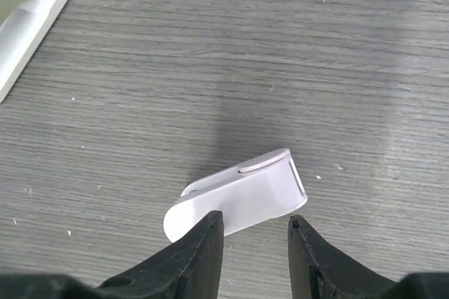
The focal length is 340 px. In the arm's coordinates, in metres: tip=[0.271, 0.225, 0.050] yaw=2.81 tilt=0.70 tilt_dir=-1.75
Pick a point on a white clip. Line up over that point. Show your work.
White clip: at (255, 192)
Spot straight below the gripper: (256, 217)
Gap right in the picture ~ -0.001 m
Gap up in the picture ~ 0.011 m
Picture right, in the arm's axes = (cos(yaw), sin(yaw)) = (cos(2.81), sin(2.81)) = (-0.946, 0.326)
Picture up, in the arm's axes = (-sin(yaw), cos(yaw)) = (-0.326, -0.946)
Move = gap right * picture right + gap up * picture up = -0.001 * (-0.946, 0.326) + 0.011 * (-0.326, -0.946) = (-0.003, -0.011) m
New position = tip + move = (0.271, 0.225) + (-0.003, -0.011) = (0.268, 0.214) m
Length of the move = sqrt((-0.003)**2 + (-0.011)**2) = 0.011 m
Already lined up (within 0.02 m)? 0.011 < 0.02, so yes
